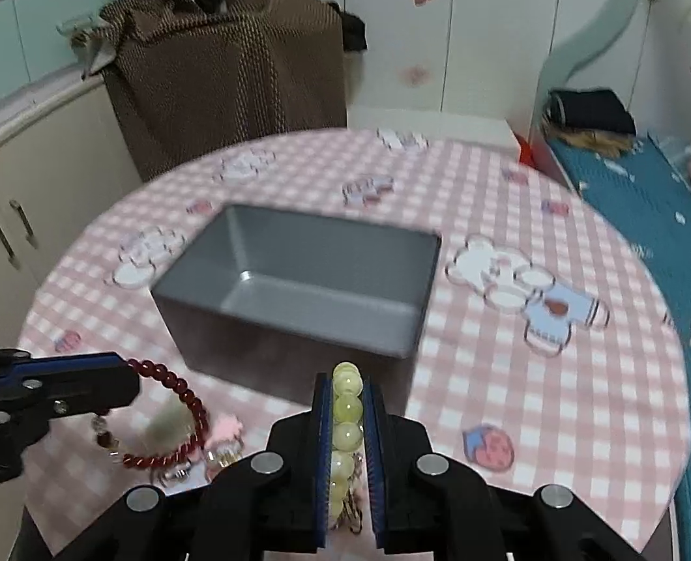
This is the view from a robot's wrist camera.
larger camera distance the spot at pixel 249,509 or the spot at pixel 611,122	spot at pixel 611,122
the spot at pixel 107,305 depth estimate (centimetres)	28.5
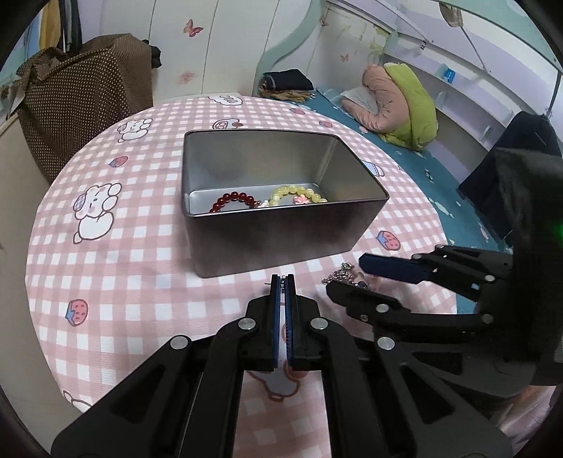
larger camera distance the spot at pixel 322,72 or the spot at pixel 439,209	spot at pixel 322,72
the spot at pixel 152,303 depth estimate (centimetres)	12.5
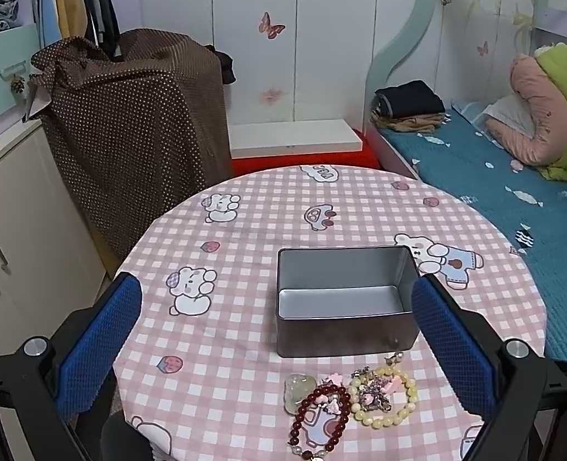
larger camera distance the spot at pixel 548,67 or the spot at pixel 11,3	spot at pixel 548,67
the spot at pixel 177,187 depth estimate (centimetres)	94.7
